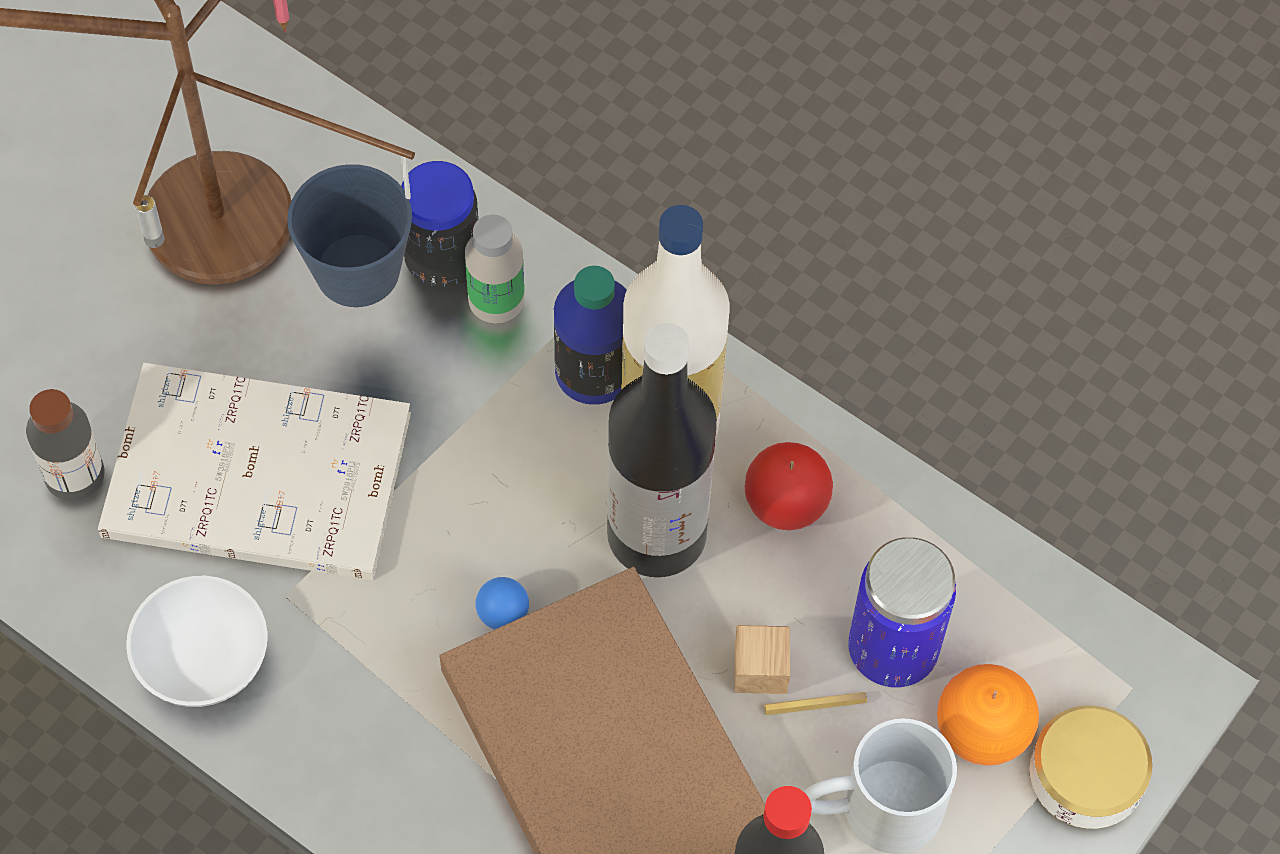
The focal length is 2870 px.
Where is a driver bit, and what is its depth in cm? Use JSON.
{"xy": [815, 703], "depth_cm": 210.8}
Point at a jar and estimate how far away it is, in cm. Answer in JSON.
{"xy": [440, 222], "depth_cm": 218.3}
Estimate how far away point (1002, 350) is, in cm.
311.1
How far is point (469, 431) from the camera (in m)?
2.21
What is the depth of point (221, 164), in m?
2.30
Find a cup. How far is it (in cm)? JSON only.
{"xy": [351, 232], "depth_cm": 217.9}
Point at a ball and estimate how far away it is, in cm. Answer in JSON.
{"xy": [501, 602], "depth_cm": 210.6}
